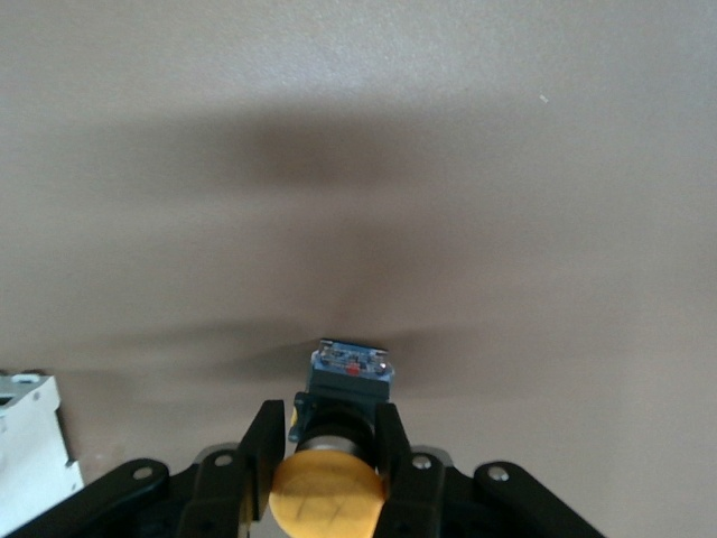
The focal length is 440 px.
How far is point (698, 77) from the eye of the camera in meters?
0.17

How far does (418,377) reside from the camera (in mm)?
210

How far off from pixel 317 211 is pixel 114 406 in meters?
0.14

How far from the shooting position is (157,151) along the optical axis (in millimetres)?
169

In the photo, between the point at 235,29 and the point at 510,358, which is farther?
the point at 510,358

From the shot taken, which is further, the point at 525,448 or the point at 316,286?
the point at 525,448

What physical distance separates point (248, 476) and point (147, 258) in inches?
4.31

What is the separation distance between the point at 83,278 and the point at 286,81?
12.0cm

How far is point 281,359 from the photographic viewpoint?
20.3 centimetres

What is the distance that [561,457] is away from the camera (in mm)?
232

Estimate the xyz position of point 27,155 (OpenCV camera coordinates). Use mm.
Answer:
(-130, -45, 167)

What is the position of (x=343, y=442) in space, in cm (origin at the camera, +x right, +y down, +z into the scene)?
(-0.6, 5.7, 14.3)

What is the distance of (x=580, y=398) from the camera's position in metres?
0.22

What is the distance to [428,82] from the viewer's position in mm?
164

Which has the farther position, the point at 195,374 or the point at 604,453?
the point at 604,453

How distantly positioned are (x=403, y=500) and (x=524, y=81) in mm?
152

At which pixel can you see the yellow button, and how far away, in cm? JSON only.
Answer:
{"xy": [328, 484], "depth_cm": 13.2}

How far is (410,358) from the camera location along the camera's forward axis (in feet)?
0.68
